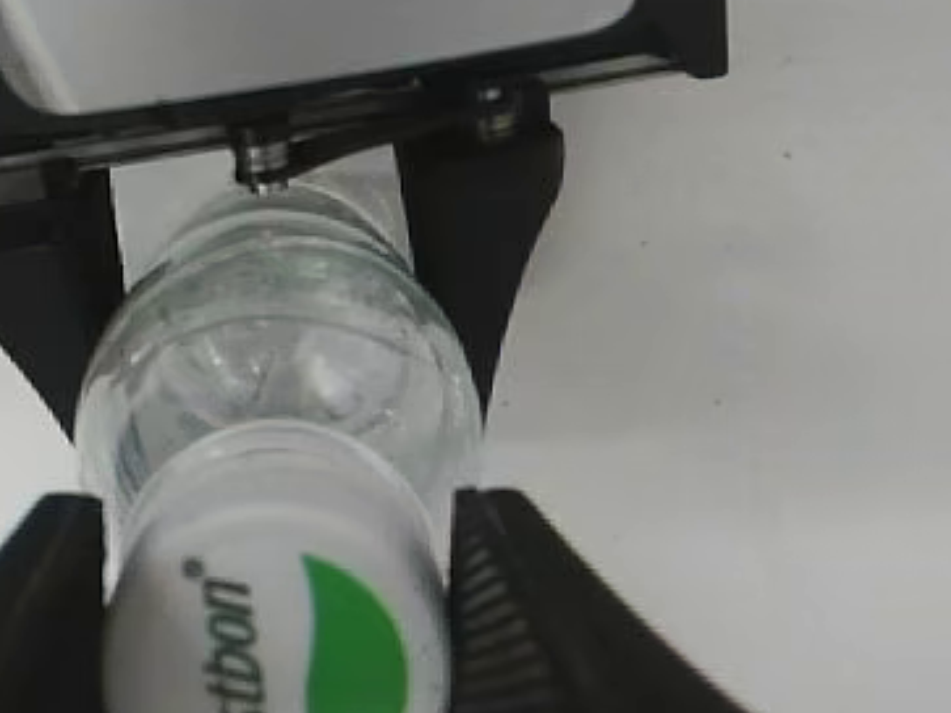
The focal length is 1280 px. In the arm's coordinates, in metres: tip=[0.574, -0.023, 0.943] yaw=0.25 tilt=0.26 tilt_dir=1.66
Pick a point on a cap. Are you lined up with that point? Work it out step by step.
Cap: at (281, 667)
Spot straight below the gripper: (281, 590)
Gap right in the picture ~ 0.000 m
Gap up in the picture ~ -0.004 m
Picture right, in the arm's axes = (cos(yaw), sin(yaw)) = (cos(0.25), sin(0.25)) = (0.969, 0.247)
Picture up, in the arm's axes = (-sin(yaw), cos(yaw)) = (-0.247, 0.969)
Move = gap right * picture right + gap up * picture up = 0.000 * (0.969, 0.247) + (-0.004) * (-0.247, 0.969) = (0.001, -0.004) m
Goal = tip + move = (0.574, -0.023) + (0.001, -0.004) = (0.575, -0.027) m
Length of the move = sqrt(0.001**2 + (-0.004)**2) = 0.004 m
Lined up (within 0.02 m)? 0.004 < 0.02, so yes
